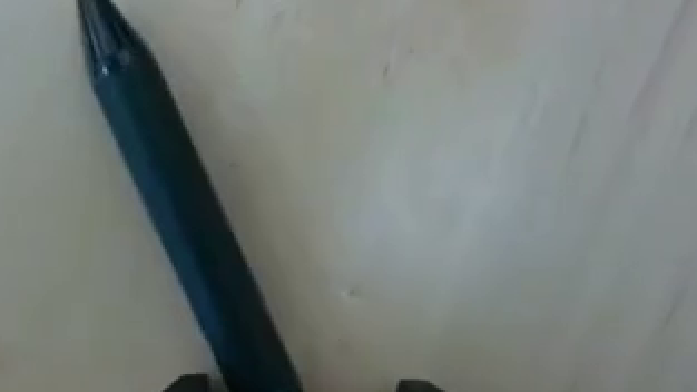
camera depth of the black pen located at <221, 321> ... 10 cm
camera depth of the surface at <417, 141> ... 12 cm
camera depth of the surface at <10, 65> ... 11 cm
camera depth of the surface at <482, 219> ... 12 cm
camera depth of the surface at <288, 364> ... 11 cm
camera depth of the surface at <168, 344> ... 11 cm
